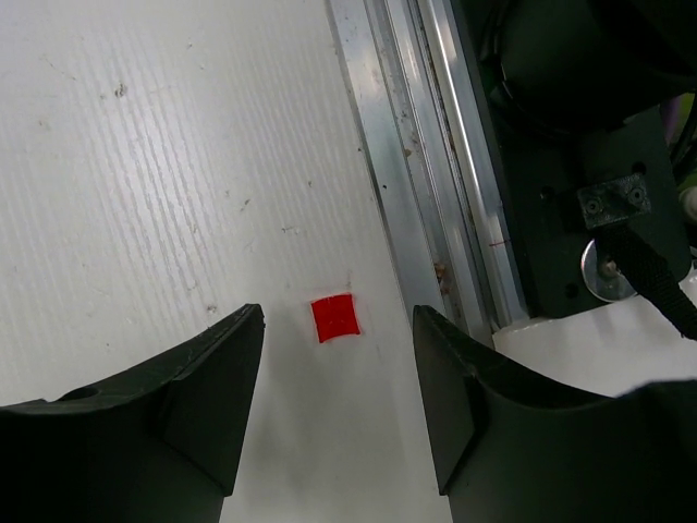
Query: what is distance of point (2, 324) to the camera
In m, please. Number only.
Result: 0.16
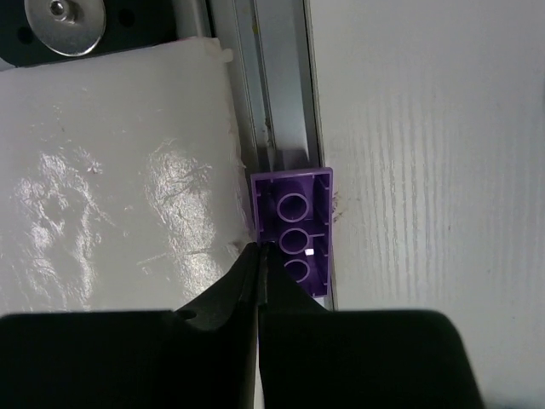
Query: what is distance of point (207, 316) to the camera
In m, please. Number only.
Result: 0.07
